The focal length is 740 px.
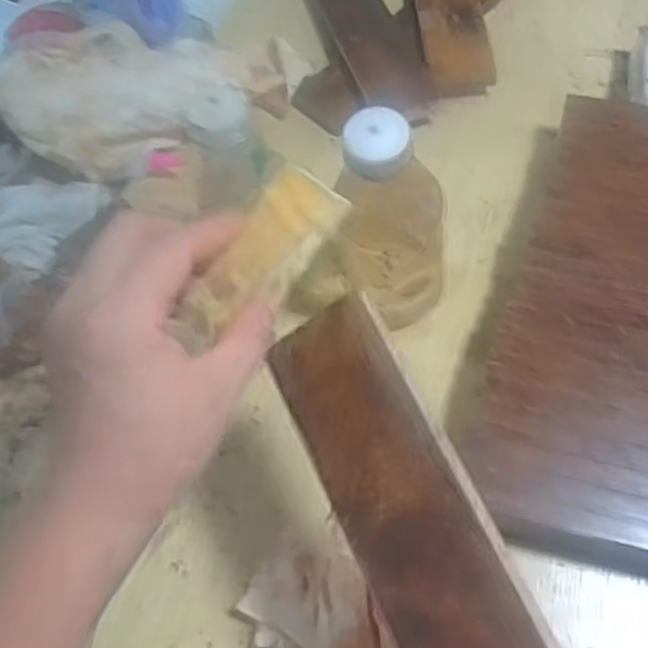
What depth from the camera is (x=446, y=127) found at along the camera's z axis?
0.647 meters

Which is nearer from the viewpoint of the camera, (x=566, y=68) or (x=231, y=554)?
(x=231, y=554)

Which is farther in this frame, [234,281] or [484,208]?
[484,208]

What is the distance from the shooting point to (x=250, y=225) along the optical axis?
12.94 inches

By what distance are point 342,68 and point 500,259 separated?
9.33 inches

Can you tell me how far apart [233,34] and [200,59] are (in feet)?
0.333

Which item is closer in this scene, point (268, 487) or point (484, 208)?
point (268, 487)

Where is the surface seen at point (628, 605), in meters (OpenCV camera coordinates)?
(0.193, 0.175, 0.480)

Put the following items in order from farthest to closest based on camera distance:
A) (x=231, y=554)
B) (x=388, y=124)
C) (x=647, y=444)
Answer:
1. (x=231, y=554)
2. (x=647, y=444)
3. (x=388, y=124)

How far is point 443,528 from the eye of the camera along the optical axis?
32.8 cm

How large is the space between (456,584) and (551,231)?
28.9 cm

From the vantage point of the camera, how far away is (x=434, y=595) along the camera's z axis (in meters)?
0.329

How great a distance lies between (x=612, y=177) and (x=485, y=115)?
0.156 m

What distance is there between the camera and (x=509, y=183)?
618mm

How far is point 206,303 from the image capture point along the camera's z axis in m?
0.325

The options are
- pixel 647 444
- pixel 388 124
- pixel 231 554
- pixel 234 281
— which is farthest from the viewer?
pixel 231 554

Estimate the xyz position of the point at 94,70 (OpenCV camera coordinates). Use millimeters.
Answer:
(-200, -222, 639)

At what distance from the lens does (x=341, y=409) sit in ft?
1.174

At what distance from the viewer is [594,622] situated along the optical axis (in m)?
0.481

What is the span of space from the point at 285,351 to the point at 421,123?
1.171 ft

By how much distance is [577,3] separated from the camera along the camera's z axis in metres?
0.694

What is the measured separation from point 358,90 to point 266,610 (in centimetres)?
43.0

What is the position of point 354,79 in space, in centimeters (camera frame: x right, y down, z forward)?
(2.9, -22.7, 66.2)
